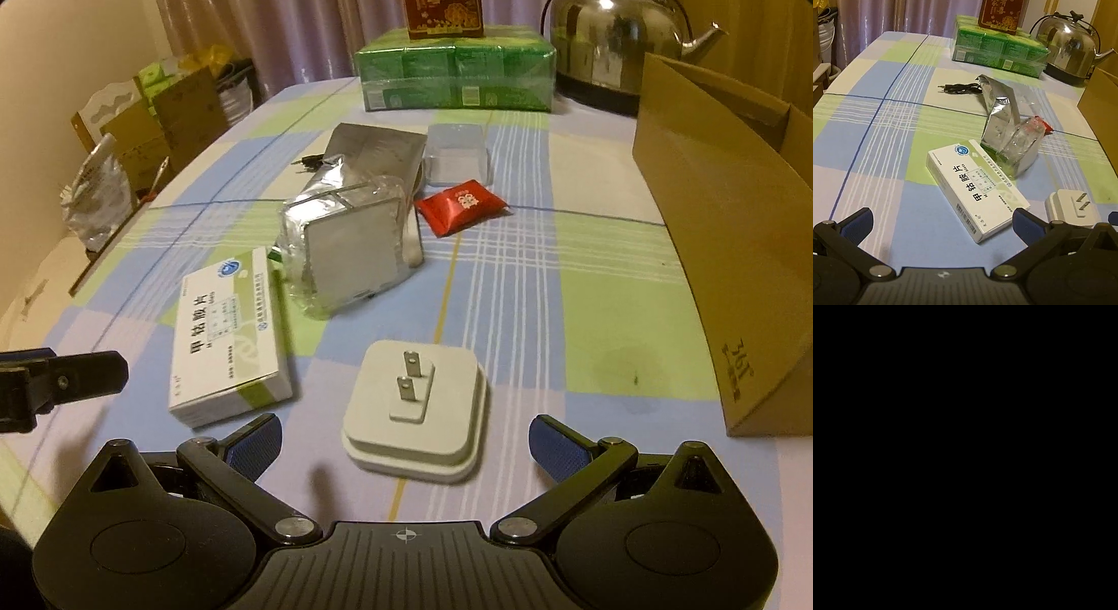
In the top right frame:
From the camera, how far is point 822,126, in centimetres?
27.8 cm
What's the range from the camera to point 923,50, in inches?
21.7 in
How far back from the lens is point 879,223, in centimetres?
20.1 cm
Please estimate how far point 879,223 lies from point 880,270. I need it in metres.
0.161 m
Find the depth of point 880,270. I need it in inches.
2.3 in
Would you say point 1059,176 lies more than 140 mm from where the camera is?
yes
